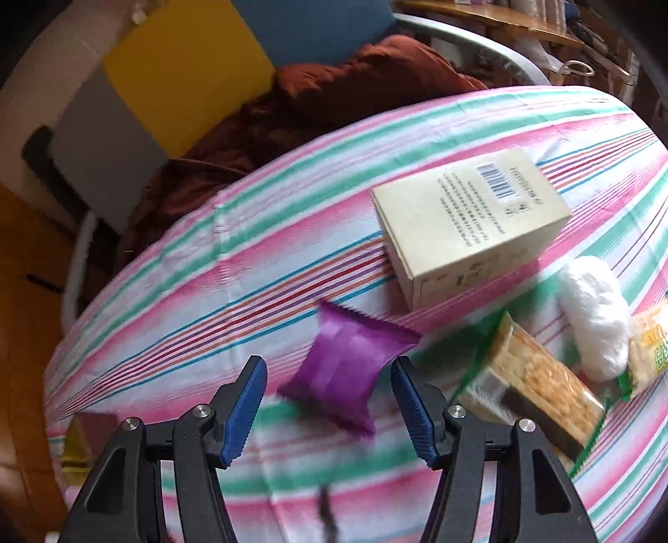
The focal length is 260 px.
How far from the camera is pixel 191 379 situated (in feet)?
0.555

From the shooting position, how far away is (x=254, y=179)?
223mm

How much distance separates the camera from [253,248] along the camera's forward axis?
19.1 centimetres

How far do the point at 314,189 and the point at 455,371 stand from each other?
0.164 metres

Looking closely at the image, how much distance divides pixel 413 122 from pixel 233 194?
0.604 ft

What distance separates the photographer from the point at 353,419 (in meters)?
0.116

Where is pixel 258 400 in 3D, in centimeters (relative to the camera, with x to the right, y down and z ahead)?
(-3.1, 4.8, 10.3)

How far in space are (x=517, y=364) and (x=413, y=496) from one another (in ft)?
0.295

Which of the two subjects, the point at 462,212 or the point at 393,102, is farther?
the point at 393,102

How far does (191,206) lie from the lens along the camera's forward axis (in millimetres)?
387

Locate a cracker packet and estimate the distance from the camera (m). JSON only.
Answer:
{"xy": [535, 389], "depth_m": 0.088}

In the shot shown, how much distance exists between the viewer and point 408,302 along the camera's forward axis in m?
0.133

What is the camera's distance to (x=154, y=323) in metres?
0.205

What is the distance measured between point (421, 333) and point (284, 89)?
46.3 centimetres

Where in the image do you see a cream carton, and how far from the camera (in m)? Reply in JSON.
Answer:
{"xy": [468, 217], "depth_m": 0.097}

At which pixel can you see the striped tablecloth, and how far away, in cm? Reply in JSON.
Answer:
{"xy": [251, 259], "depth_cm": 18.8}

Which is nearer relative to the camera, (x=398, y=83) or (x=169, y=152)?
(x=398, y=83)

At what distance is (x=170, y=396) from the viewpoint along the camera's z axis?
6.74 inches

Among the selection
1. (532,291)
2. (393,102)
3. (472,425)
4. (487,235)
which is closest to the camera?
(472,425)

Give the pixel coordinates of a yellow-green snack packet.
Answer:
(649, 347)

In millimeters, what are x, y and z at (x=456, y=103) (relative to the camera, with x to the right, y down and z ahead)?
(130, -190, 183)

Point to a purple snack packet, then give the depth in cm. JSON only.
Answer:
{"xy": [349, 368], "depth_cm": 11.4}
